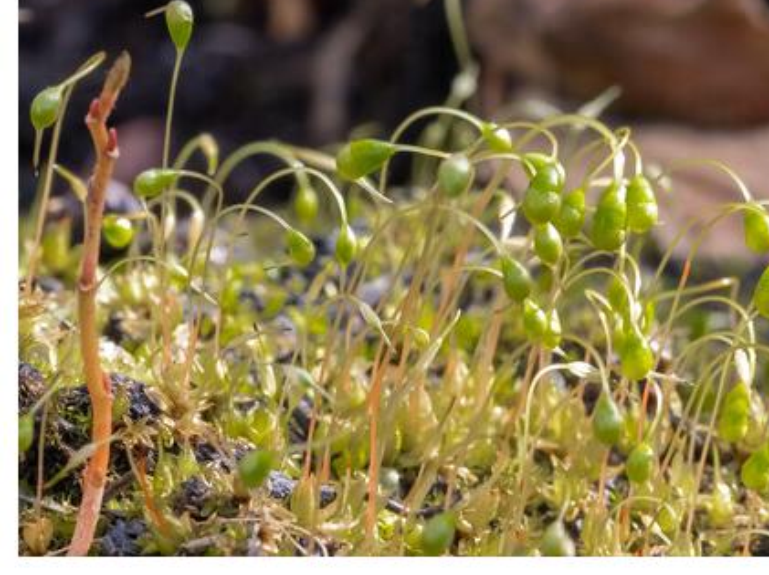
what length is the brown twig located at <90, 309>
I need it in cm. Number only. 2.2
